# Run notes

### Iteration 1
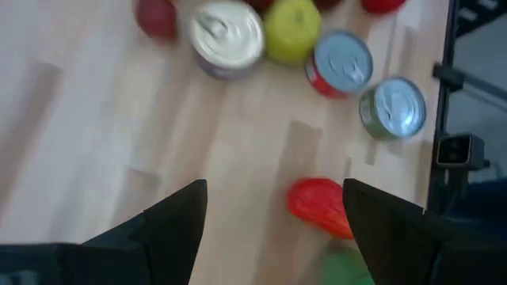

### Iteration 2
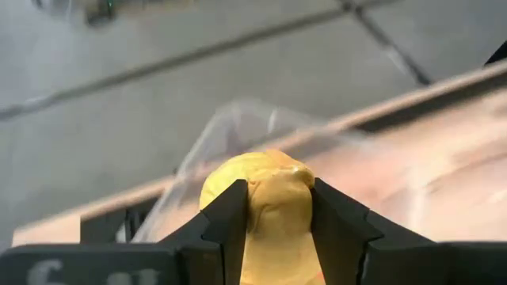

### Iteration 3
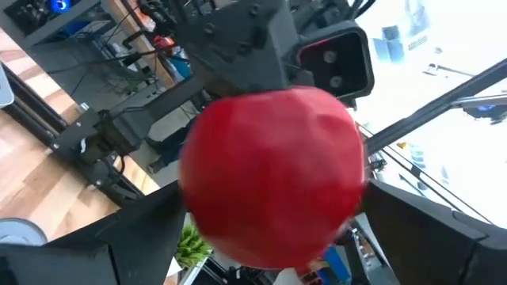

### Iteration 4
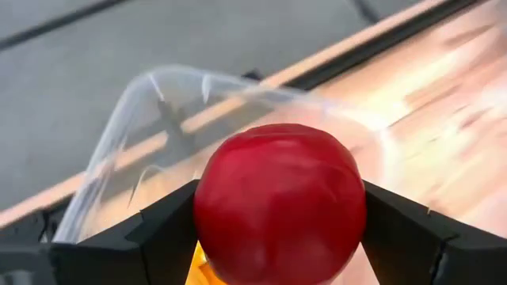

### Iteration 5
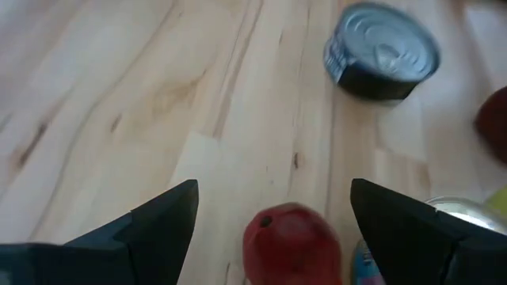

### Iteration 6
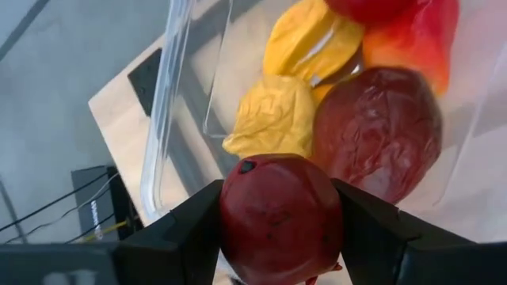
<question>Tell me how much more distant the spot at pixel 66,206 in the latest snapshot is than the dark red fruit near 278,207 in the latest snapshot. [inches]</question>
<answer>About 62.8 in</answer>
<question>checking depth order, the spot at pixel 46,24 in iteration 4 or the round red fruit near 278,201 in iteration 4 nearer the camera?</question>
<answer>The round red fruit near 278,201 in iteration 4</answer>
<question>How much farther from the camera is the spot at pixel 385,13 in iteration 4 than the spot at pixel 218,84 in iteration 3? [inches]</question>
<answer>55.6 in</answer>
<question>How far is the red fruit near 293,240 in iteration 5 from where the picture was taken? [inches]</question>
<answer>About 4.2 in</answer>
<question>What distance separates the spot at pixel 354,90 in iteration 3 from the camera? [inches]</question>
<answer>About 7.3 in</answer>
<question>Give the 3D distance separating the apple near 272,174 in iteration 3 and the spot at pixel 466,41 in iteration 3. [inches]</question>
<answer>About 129.9 in</answer>
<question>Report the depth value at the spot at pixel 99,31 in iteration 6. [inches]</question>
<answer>About 60.4 in</answer>
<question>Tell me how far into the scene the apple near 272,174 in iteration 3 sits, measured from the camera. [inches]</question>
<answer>About 3.0 in</answer>
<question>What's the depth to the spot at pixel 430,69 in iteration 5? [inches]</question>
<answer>About 7.7 in</answer>
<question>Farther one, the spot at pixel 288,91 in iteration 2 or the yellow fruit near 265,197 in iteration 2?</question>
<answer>The spot at pixel 288,91 in iteration 2</answer>
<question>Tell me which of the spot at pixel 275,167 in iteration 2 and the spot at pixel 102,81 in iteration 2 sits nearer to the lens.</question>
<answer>The spot at pixel 275,167 in iteration 2</answer>
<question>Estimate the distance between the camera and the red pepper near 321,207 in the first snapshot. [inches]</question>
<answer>About 11.0 in</answer>
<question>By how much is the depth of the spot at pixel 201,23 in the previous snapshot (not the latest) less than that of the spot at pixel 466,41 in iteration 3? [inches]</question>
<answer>88.3 in</answer>
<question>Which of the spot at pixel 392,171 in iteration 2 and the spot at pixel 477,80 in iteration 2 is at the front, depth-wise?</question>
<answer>The spot at pixel 392,171 in iteration 2</answer>
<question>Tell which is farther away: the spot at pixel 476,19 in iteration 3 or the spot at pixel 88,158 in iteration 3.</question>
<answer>The spot at pixel 476,19 in iteration 3</answer>
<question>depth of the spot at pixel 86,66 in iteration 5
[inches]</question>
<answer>About 6.8 in</answer>
